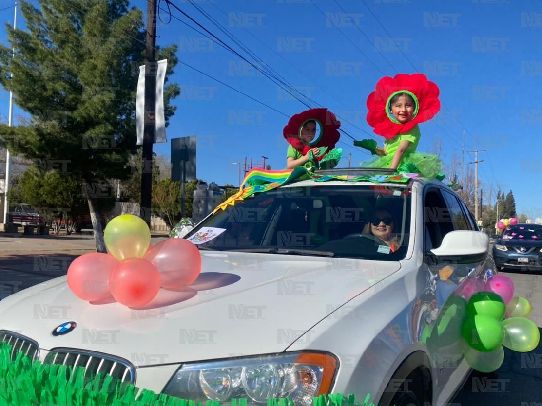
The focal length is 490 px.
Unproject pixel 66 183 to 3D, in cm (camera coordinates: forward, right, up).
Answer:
(2607, -1109, 107)

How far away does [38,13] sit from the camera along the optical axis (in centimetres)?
1426

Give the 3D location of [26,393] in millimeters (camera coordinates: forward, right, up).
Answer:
(1704, -869, -677)

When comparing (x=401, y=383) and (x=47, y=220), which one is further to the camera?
(x=47, y=220)

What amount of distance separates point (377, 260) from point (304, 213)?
87 cm

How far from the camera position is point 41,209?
27.7 m

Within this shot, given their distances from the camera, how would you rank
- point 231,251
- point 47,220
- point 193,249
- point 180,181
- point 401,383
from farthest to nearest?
point 47,220 → point 180,181 → point 231,251 → point 193,249 → point 401,383

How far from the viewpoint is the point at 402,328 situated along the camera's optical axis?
7.02 feet

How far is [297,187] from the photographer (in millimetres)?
3640

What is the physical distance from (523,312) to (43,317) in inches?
162

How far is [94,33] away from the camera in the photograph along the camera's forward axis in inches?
548

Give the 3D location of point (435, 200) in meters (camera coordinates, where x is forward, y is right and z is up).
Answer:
(3.55, 1.19, 0.02)

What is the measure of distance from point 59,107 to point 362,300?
14071 millimetres

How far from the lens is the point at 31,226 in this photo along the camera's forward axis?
25.1 metres

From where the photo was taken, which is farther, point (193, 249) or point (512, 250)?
point (512, 250)

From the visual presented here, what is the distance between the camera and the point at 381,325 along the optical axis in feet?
6.59

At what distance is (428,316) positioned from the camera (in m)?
2.49

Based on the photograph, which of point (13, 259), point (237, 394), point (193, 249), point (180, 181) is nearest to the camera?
point (237, 394)

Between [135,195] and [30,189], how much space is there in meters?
9.03

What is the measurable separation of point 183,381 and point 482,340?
2168 millimetres

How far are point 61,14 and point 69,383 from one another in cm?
1487

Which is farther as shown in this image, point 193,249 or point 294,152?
point 294,152

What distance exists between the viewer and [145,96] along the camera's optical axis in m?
9.57
